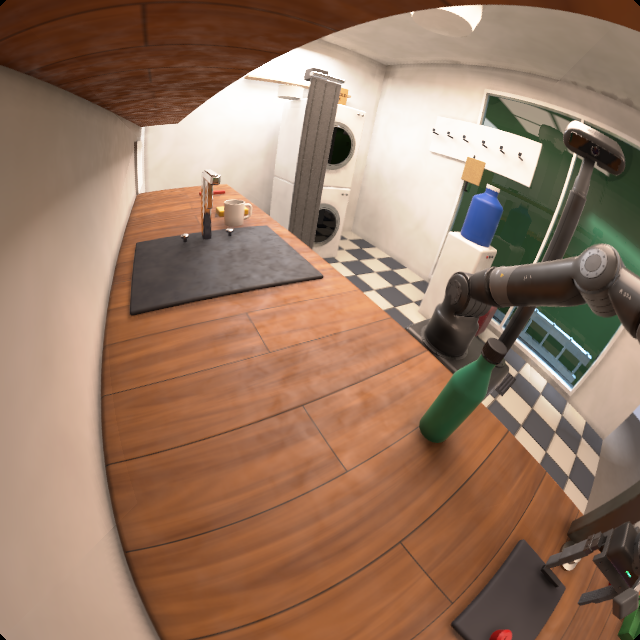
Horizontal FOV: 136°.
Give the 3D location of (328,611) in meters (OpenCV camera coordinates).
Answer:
(0.010, 0.333, 0.178)

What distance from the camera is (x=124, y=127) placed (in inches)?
29.85

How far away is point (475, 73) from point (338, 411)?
3382 mm

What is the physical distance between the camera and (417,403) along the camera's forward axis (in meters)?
0.46

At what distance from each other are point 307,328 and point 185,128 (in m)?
2.80

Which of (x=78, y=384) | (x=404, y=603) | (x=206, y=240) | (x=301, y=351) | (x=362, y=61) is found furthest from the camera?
(x=362, y=61)

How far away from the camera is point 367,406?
0.44 meters

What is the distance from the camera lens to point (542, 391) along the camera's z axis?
1.84 m

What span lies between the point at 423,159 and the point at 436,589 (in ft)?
11.38

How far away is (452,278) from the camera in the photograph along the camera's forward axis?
693 millimetres

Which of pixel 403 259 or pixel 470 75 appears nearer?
pixel 470 75

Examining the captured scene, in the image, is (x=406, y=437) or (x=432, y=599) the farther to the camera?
(x=406, y=437)

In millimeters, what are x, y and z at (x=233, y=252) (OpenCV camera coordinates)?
(-266, -208, 786)

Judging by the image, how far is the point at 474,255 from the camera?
1843 millimetres

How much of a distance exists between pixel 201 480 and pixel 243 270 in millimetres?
544

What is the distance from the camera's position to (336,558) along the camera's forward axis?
9.35 inches

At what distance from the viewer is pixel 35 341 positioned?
0.18m

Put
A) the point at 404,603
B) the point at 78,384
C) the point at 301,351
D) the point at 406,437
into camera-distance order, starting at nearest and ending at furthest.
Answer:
the point at 404,603
the point at 78,384
the point at 406,437
the point at 301,351

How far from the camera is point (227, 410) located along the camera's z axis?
0.39 metres

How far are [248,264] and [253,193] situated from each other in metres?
2.64

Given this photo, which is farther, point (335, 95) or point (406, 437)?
point (335, 95)

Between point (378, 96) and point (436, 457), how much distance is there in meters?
4.13

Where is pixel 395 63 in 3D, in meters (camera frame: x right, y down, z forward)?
(0.992, -3.368, 2.308)
